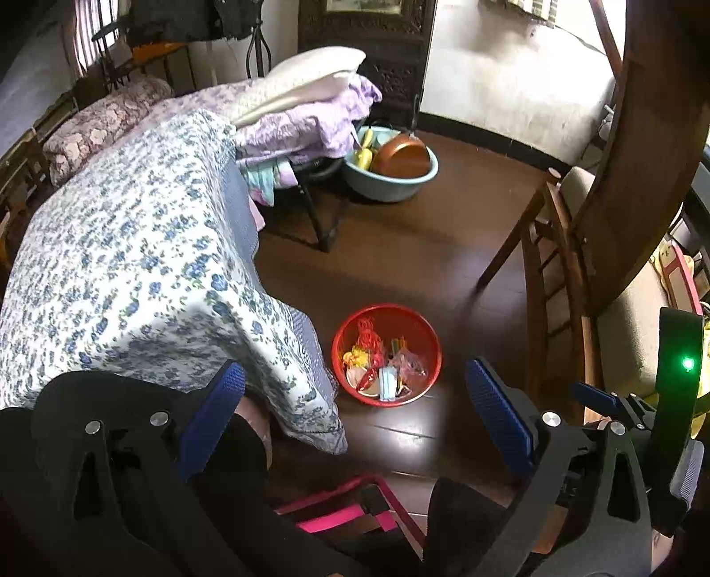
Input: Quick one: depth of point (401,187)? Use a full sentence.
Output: The depth of point (401,187) is 870 mm.
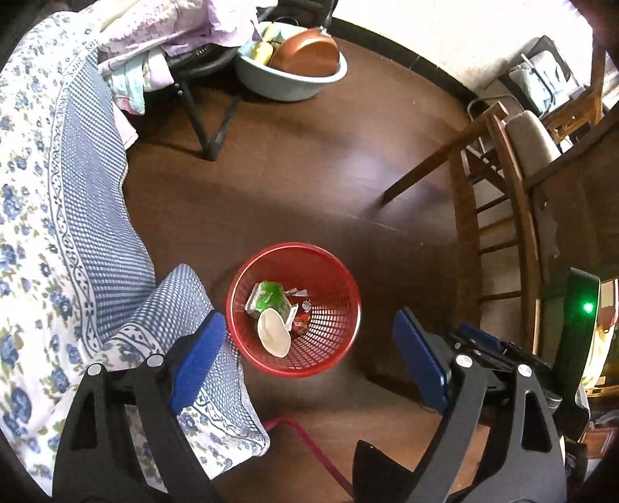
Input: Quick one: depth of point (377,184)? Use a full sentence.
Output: The depth of point (377,184) is 686 mm.
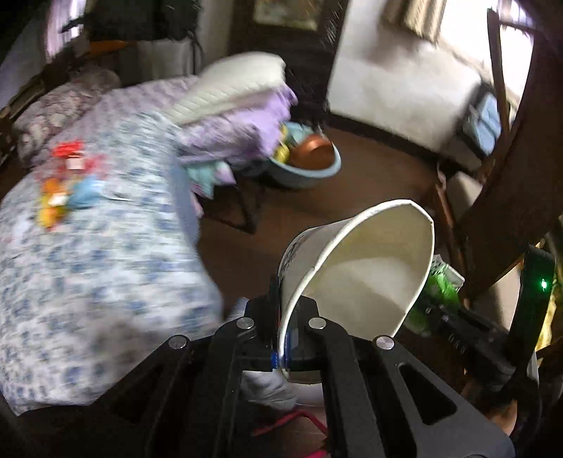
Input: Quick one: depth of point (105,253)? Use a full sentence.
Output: The depth of point (105,253) is 175 mm.
